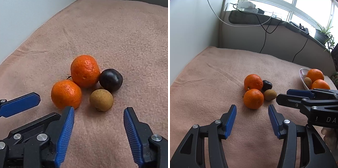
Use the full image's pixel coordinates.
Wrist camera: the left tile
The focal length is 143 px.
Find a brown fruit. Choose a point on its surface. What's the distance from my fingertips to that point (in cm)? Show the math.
Where the fingertips would meet: pixel (98, 113), depth ≈ 12.9 cm
Brown fruit: pixel (101, 100), depth ≈ 14.6 cm
Forward = object depth − fingertip depth = 14.6 − 12.9 = 1.7 cm
Right of the fingertips ≈ 0.3 cm
Down from the fingertips ≈ -0.9 cm
Straight-line distance = √(forward² + right² + down²) = √(1.7² + 0.3² + (-0.9)²) = 1.9 cm
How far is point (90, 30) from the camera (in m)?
0.25
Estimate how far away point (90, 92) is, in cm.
17.5
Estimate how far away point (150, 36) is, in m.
0.20
